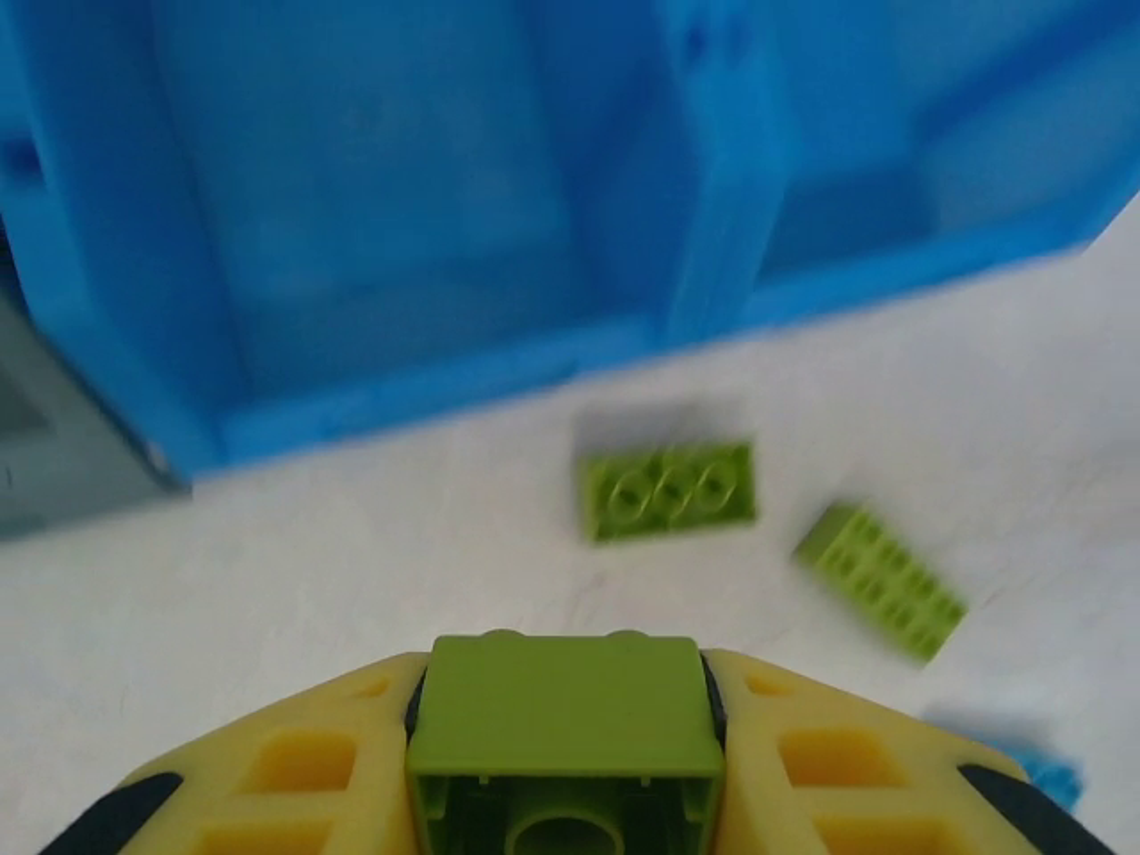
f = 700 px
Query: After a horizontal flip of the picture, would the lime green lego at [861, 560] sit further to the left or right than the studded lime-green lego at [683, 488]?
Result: Left.
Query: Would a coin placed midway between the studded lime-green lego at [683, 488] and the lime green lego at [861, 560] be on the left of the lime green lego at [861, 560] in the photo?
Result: Yes.
